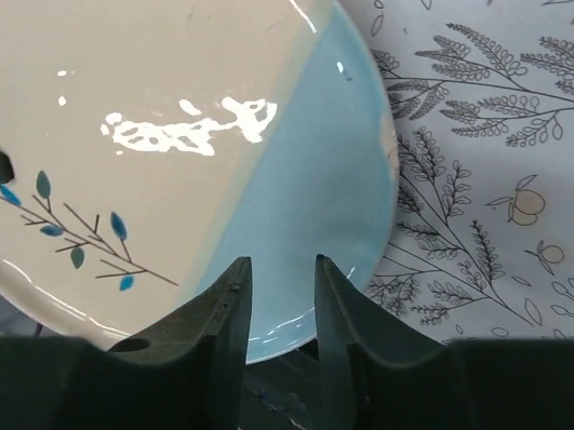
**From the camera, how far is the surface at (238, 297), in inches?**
Around 4.1 inches

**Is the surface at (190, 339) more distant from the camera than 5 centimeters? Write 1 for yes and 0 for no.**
1

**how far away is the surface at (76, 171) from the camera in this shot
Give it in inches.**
Around 7.0 inches

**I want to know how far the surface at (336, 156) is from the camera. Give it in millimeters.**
Around 153 millimeters

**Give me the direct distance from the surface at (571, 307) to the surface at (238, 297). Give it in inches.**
Around 4.8 inches

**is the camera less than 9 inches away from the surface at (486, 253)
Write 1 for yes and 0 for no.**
1

